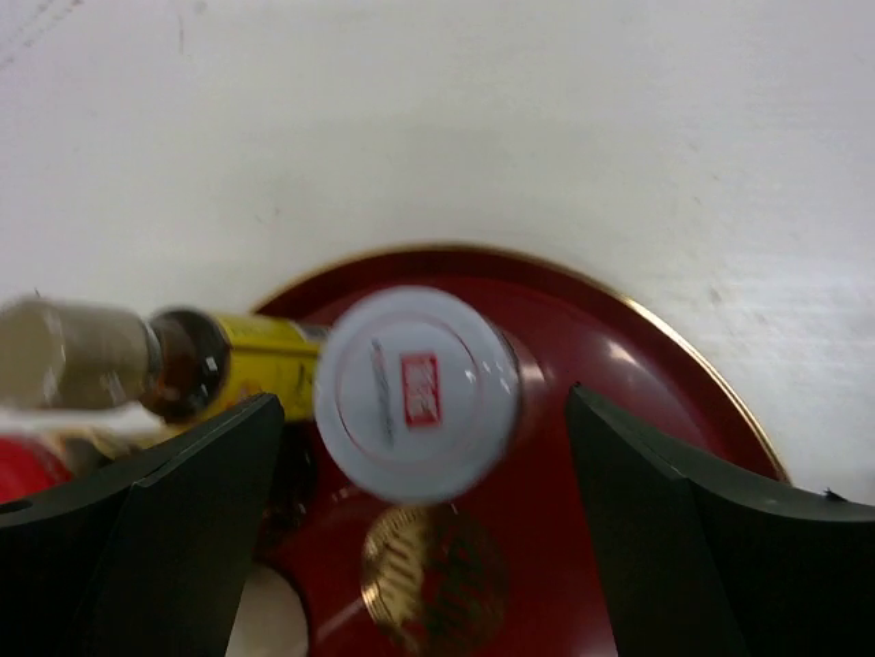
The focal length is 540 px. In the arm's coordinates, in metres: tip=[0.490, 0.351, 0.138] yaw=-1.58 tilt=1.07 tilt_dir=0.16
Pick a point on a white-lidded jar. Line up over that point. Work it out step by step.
White-lidded jar: at (420, 396)
Where the gripper would land: (428, 403)
Offset right in the picture ≈ -0.002 m
Offset up in the picture ≈ 0.002 m
Picture right, in the arm's axes = (cos(yaw), sin(yaw)) = (cos(-1.58), sin(-1.58)) = (-0.009, -1.000)
Picture up, in the arm's axes = (-sin(yaw), cos(yaw)) = (1.000, -0.009)
Move = offset right × picture right + offset up × picture up = -0.002 × (-0.009, -1.000) + 0.002 × (1.000, -0.009) = (0.002, 0.002) m
Target = tip + move = (0.490, 0.351) + (0.002, 0.002) = (0.492, 0.353) m
Distance to move = √(0.002² + 0.002²) = 0.003 m
Lined up before the move (within 0.02 m)? 0.003 < 0.02, so yes
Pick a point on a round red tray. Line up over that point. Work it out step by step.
Round red tray: at (588, 334)
Where the gripper would land: (428, 403)
Offset right in the picture ≈ 0.043 m
Offset up in the picture ≈ 0.031 m
Picture right, in the arm's axes = (cos(yaw), sin(yaw)) = (cos(-1.58), sin(-1.58)) = (-0.009, -1.000)
Picture up, in the arm's axes = (-sin(yaw), cos(yaw)) = (1.000, -0.009)
Move = offset right × picture right + offset up × picture up = 0.043 × (-0.009, -1.000) + 0.031 × (1.000, -0.009) = (0.031, -0.043) m
Target = tip + move = (0.490, 0.351) + (0.031, -0.043) = (0.521, 0.308) m
Distance to move = √(0.031² + (-0.043)²) = 0.053 m
Lined up before the move (within 0.02 m)? 0.053 ≥ 0.02, so no
